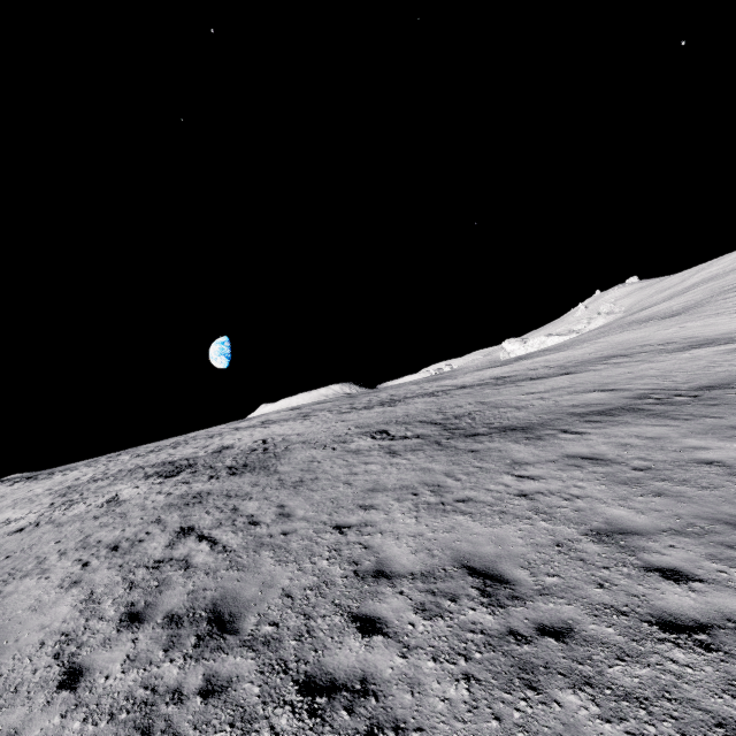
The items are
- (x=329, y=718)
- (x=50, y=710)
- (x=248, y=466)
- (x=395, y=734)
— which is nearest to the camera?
(x=395, y=734)

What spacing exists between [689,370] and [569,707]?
20718 millimetres

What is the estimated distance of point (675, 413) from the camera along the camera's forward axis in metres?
12.3

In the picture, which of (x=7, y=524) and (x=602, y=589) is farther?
(x=7, y=524)

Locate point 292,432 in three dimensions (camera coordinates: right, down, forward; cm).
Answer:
(-539, 465, 2634)

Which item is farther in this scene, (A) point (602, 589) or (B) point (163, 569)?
(B) point (163, 569)

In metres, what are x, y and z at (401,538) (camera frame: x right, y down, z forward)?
(0.67, 3.36, 7.24)

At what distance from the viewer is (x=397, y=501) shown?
914 centimetres

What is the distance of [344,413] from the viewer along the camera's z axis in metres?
32.0

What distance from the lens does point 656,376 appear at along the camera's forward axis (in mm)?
18609

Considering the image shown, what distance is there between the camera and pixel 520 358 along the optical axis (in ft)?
167

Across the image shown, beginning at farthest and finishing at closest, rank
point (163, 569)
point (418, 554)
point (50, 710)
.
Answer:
point (163, 569), point (418, 554), point (50, 710)

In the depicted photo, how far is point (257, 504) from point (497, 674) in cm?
862

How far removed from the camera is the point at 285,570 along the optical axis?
6.84 m

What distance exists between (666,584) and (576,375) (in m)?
21.7

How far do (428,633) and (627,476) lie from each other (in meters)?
6.20

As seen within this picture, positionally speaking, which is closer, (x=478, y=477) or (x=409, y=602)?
(x=409, y=602)

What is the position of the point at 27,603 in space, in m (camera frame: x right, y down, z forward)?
(-7.04, 4.86, 7.60)

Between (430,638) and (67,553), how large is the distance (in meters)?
10.9

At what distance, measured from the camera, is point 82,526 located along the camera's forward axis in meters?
13.1

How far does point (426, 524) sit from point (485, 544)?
1449 millimetres

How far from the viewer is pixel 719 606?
430 cm

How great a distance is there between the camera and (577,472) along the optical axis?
29.4 ft
